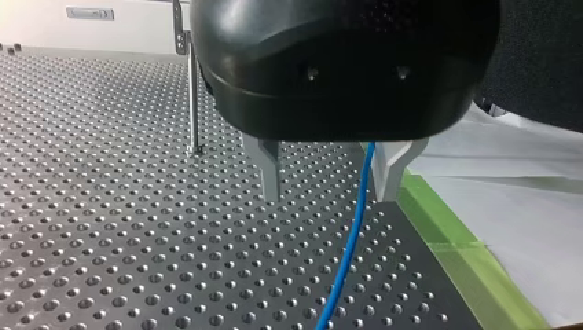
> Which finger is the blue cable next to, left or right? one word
Right
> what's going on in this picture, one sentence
A black gripper with two light grey fingers hangs over a metal surface full of holes, with a blue cable running down by the right finger and green tape along the surface's edge.
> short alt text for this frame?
Gripper above a perforated metal surface
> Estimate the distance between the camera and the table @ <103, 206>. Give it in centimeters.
35.6cm.
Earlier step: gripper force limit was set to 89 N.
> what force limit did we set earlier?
89 N
